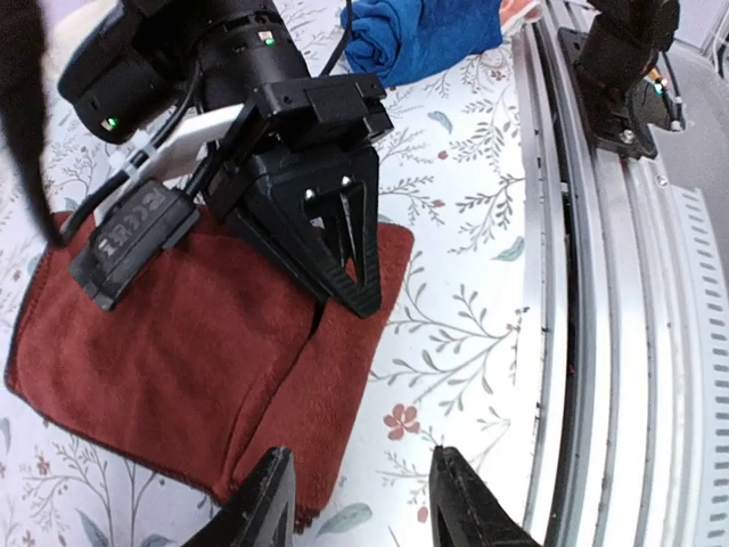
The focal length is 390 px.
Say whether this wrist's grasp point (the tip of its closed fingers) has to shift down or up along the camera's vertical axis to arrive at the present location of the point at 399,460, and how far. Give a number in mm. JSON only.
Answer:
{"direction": "down", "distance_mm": 43}

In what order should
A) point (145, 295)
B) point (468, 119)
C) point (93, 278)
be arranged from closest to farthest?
point (93, 278)
point (145, 295)
point (468, 119)

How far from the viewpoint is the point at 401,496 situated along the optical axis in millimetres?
166

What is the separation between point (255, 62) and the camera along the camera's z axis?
15.3 cm

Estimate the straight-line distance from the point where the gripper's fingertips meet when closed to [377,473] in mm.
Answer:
92

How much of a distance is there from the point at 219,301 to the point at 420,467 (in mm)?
138

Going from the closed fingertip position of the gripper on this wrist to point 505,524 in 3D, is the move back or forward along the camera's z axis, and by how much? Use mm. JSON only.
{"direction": "back", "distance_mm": 36}

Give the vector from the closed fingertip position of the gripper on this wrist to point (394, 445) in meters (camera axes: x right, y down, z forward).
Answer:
(0.016, 0.035, 0.084)

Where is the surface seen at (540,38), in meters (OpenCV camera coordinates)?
(0.198, -0.253, 0.345)

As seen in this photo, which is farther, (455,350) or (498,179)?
(498,179)

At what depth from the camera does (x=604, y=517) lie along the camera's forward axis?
14.9 cm

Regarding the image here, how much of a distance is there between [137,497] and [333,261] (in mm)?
171

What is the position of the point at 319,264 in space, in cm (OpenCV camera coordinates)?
(-1.8, -0.1, 16.7)

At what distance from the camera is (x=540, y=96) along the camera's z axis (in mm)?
294

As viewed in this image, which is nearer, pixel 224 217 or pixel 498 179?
pixel 224 217

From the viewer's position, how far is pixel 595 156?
0.850 ft

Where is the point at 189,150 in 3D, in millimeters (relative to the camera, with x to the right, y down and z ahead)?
(-71, -48, 145)

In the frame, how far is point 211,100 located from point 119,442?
0.610ft

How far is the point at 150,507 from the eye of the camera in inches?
6.38

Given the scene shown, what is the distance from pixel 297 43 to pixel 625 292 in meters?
0.36

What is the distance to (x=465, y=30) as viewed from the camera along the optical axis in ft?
0.94

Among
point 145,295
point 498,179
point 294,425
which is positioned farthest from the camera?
point 498,179

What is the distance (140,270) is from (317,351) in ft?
0.29

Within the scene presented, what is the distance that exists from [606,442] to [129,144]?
0.41m

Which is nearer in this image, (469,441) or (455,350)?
(469,441)

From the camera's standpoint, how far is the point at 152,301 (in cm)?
20.7

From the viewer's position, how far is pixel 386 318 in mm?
191
